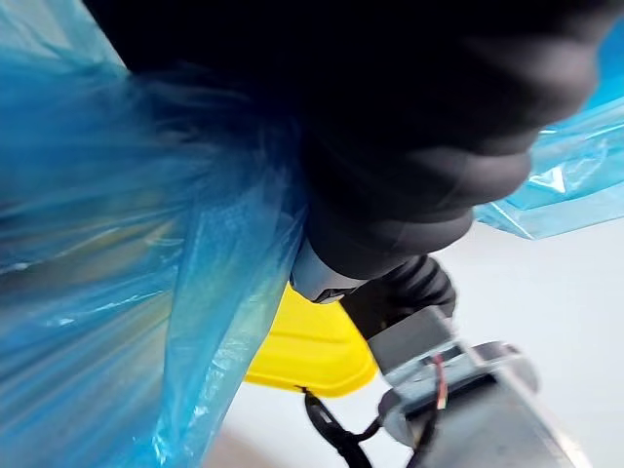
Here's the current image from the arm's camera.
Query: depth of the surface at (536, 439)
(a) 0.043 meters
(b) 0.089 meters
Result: b
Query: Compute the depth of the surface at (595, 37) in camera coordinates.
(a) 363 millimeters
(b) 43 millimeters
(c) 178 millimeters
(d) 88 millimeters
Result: b
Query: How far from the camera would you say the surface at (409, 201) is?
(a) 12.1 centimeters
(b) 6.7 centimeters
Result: b
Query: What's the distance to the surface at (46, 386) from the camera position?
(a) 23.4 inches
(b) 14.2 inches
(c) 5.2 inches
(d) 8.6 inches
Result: c
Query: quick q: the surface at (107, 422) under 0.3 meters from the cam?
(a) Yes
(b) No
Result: a
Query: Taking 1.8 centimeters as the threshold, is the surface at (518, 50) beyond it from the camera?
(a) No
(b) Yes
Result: b
